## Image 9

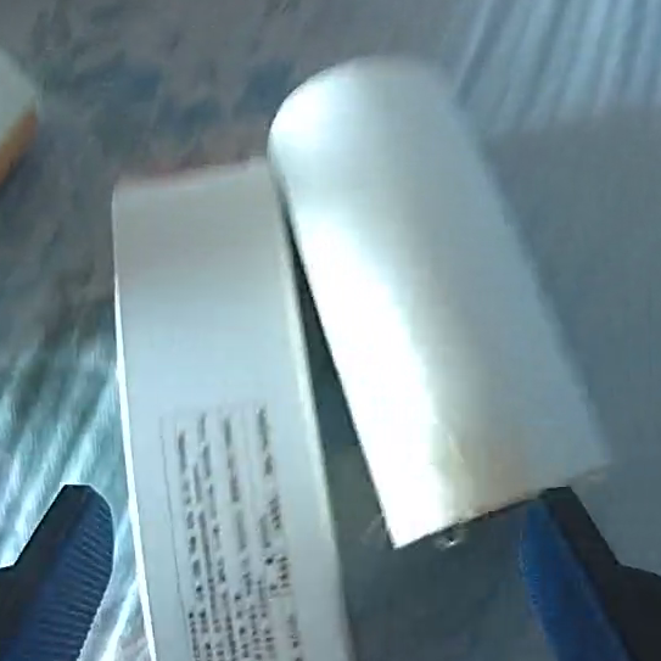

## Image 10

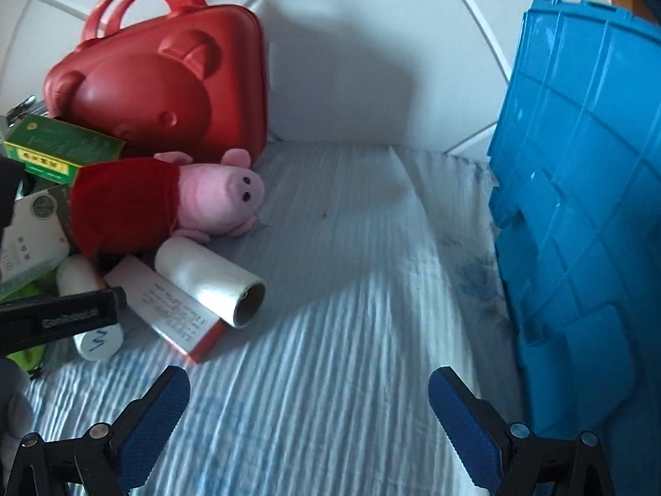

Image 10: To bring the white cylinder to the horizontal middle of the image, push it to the right.
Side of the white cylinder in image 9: right.
